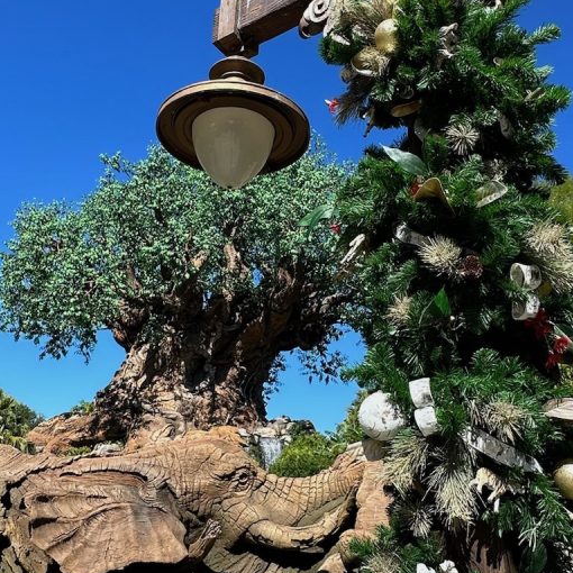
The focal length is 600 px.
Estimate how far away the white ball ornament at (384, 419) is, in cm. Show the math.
Opposite edges: (380, 391), (380, 441)
True size ≈ 14.0 cm
Apparent size = 441 − 391 = 50 px
Distance = focal length × true size / apparent size = 600 × 14.0 / 50 = 168.0 cm
